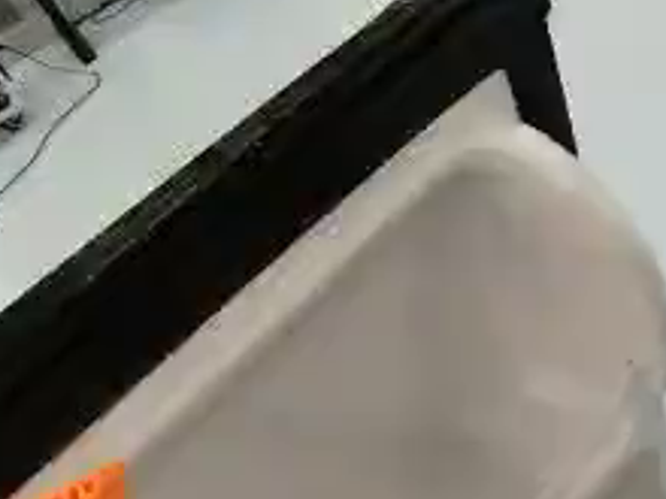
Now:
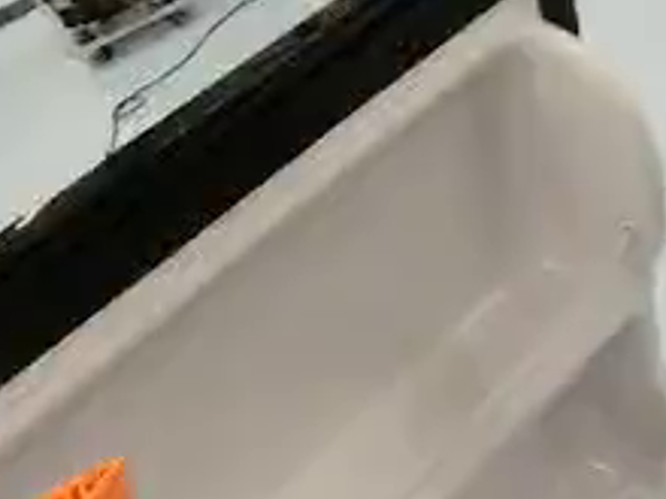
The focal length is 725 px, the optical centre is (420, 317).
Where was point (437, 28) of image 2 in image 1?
moved
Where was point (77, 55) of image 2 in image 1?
out of view
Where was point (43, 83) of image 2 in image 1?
out of view
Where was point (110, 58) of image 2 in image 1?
out of view
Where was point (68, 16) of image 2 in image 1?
out of view
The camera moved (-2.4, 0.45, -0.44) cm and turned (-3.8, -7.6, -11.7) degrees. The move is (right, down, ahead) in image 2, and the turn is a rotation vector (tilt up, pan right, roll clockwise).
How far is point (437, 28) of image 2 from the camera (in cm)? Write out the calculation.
Same point in image 1: it moved, so can't triangulate
Depth ≈ 27.7 cm
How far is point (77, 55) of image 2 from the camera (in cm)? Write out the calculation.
Same point in image 1: out of view, so can't triangulate
Depth ≈ 293.6 cm
